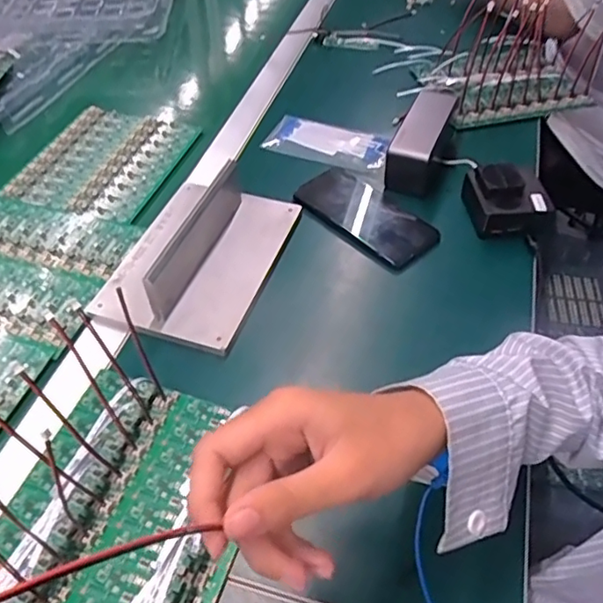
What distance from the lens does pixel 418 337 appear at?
51.4cm

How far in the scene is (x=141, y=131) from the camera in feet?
2.278

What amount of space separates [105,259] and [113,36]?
434 millimetres

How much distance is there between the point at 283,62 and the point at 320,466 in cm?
69.8

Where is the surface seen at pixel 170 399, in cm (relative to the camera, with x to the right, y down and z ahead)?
(-10.5, 7.8, 45.7)

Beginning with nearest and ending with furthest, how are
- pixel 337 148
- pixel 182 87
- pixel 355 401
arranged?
pixel 355 401 < pixel 337 148 < pixel 182 87

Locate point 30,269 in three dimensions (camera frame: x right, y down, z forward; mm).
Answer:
(-265, -31, 558)

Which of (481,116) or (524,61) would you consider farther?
(524,61)

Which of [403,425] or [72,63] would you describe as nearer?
[403,425]

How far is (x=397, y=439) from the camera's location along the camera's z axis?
250 millimetres

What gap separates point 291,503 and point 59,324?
0.356m

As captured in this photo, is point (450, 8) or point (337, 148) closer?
point (337, 148)

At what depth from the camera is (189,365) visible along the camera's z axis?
503mm

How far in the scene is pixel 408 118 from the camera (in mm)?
619

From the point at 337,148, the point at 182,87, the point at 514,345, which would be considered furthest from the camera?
the point at 182,87

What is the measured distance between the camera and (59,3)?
886 mm

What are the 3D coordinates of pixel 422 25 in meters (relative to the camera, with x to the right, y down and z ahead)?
(0.185, -0.423, 0.873)

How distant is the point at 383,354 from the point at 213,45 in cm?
136.6

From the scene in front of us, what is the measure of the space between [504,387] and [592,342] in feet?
0.414

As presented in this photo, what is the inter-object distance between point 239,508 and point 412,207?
1.408 ft

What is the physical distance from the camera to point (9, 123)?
71.4cm

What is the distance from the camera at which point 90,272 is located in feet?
1.823

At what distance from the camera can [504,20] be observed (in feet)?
2.266
